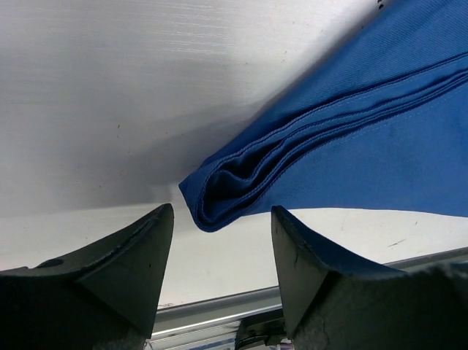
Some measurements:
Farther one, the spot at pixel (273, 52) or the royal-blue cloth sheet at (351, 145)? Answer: The royal-blue cloth sheet at (351, 145).
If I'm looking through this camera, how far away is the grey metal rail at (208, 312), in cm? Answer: 26.5 centimetres.
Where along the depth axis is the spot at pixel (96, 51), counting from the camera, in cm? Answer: 10.1 centimetres.
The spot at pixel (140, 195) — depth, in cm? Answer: 15.0 centimetres.
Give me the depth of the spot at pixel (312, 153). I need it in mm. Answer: 152 millimetres.
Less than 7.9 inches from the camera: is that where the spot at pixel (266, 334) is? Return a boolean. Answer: False
